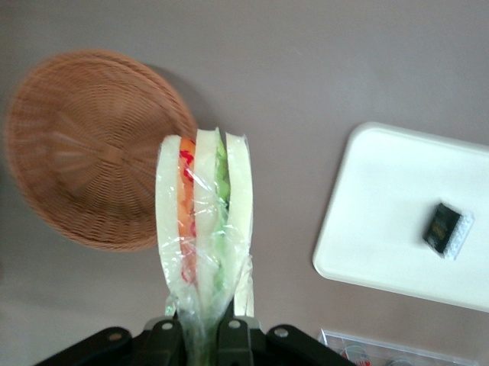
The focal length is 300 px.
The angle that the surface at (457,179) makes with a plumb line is 90 degrees.
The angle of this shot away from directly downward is 16 degrees.
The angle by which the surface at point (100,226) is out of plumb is 36 degrees.
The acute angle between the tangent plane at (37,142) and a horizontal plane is 59 degrees.
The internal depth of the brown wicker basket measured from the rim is 0.045 meters.
